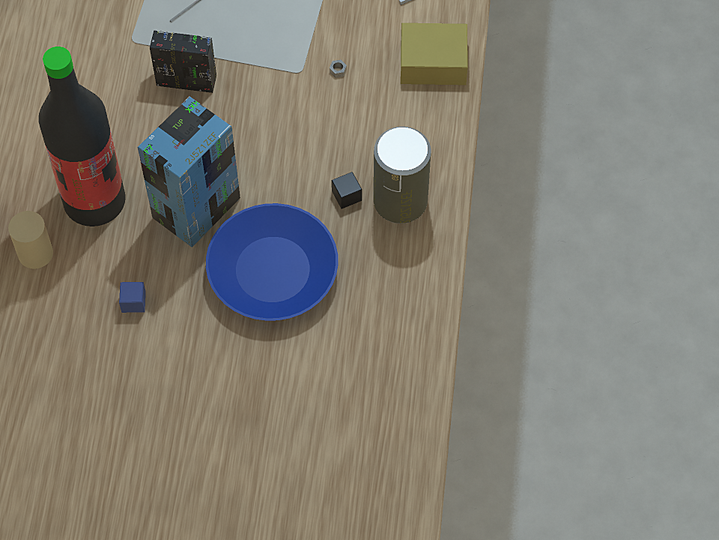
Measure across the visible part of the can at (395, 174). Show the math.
Physical size ≈ 6.4 cm
Opposite edges: (374, 174), (429, 175)
Apparent size = √((429 − 374)² + (175 − 174)²) = 55 px
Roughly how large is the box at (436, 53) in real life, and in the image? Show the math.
Physical size ≈ 8.2 cm
Opposite edges: (401, 53), (466, 53)
Apparent size = 466 − 401 = 65 px
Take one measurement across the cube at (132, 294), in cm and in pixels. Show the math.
Physical size ≈ 3.5 cm
Opposite edges: (132, 282), (132, 312)
Apparent size = 312 − 282 = 30 px
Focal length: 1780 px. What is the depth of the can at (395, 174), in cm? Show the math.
Depth = focal length × physical size / apparent size = 1780 × 6.4 / 55 = 207.1 cm
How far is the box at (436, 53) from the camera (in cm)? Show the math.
Depth = focal length × physical size / apparent size = 1780 × 8.2 / 65 = 224.6 cm
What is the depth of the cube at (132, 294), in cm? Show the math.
Depth = focal length × physical size / apparent size = 1780 × 3.5 / 30 = 207.7 cm
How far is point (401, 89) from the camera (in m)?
2.242
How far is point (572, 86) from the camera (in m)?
3.213
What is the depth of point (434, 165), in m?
2.191
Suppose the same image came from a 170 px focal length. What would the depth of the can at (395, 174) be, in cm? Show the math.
Depth = focal length × physical size / apparent size = 170 × 6.4 / 55 = 19.8 cm
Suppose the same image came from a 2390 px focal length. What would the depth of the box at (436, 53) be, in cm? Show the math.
Depth = focal length × physical size / apparent size = 2390 × 8.2 / 65 = 301.5 cm
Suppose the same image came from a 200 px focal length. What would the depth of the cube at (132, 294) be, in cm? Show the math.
Depth = focal length × physical size / apparent size = 200 × 3.5 / 30 = 23.3 cm
